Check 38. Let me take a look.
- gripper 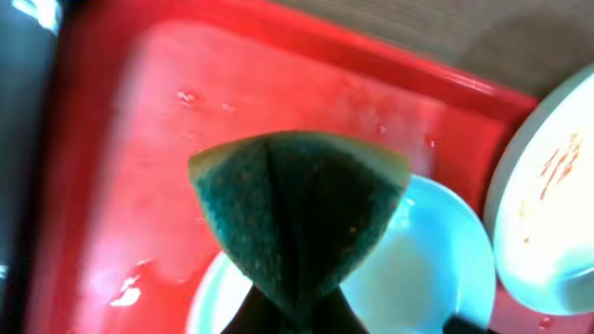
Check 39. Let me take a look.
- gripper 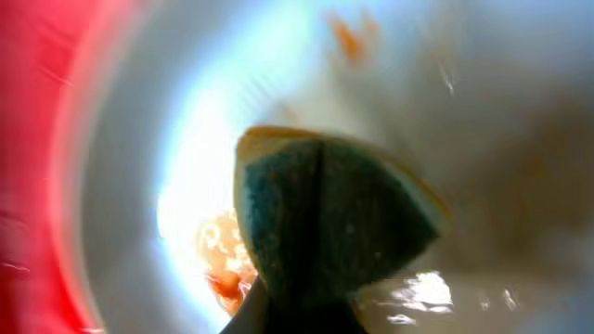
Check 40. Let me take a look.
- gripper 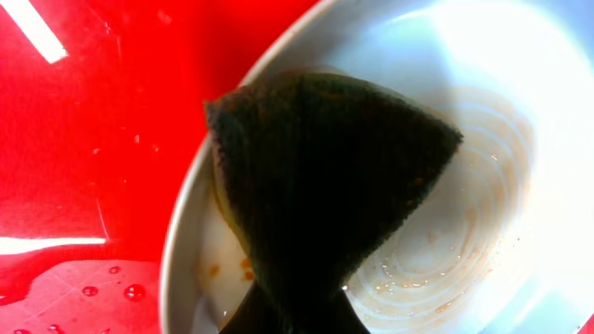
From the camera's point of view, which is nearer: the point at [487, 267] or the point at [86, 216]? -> the point at [86, 216]
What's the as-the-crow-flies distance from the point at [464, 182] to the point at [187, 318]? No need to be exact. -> 110 mm
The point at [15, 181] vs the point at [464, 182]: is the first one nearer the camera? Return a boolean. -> true
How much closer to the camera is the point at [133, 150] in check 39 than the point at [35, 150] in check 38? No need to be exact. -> 55 mm
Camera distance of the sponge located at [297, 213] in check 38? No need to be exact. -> 70 mm
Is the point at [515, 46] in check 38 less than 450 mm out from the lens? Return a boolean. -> true
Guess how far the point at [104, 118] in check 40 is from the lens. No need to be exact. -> 72 mm
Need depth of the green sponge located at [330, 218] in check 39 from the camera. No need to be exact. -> 76 mm
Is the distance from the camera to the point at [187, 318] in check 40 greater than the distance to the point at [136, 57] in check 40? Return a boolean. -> true
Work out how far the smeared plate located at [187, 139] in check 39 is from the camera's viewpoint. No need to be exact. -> 85 mm
